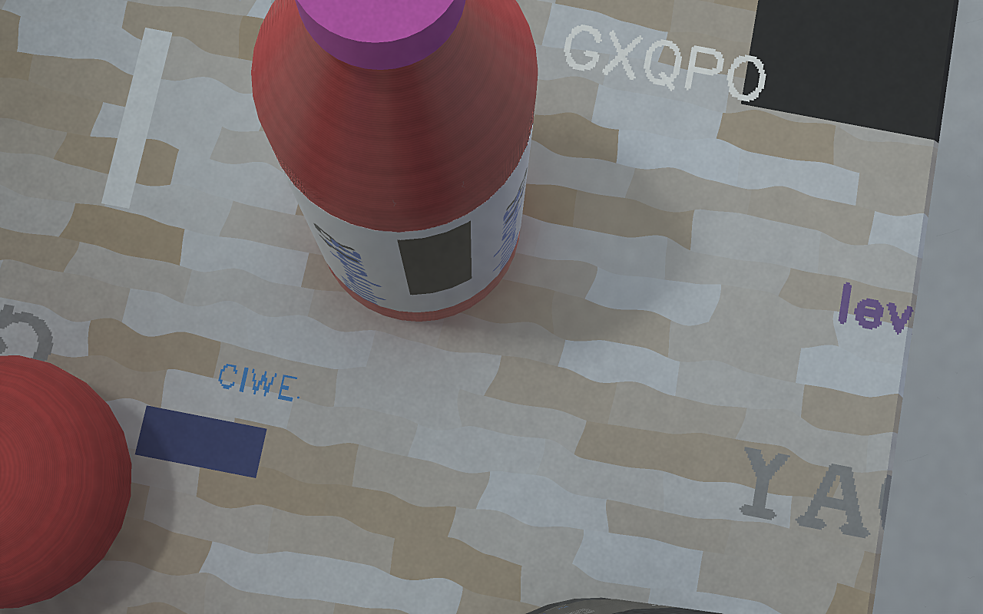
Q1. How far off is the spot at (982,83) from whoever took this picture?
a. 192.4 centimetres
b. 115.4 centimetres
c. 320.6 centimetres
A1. b

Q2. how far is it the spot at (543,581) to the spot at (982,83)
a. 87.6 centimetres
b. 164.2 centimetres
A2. a

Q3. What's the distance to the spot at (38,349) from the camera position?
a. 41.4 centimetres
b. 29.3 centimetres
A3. a

